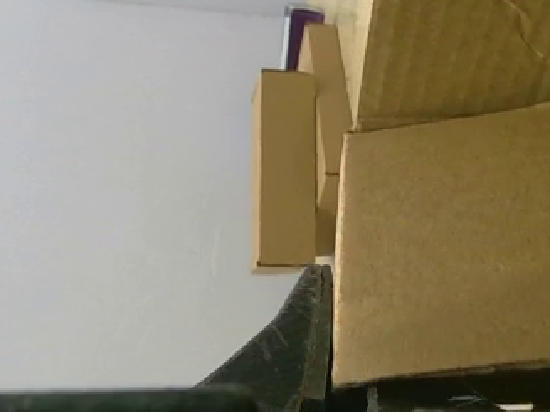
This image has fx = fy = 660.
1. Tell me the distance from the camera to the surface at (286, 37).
76.9 cm
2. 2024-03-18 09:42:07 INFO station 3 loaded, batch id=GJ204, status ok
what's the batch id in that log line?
it's GJ204
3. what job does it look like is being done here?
it looks like small boxes are being picked up or packed next to a bigger one, though it's hard to be sure.
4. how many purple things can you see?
there's one purple thing, partly hidden near the top.
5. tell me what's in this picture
a big brown cardboard box fills the right side, with smaller brown boxes and a bit of something purple beside it, a pale plain surface on the left and a dark gripper part at the bottom.
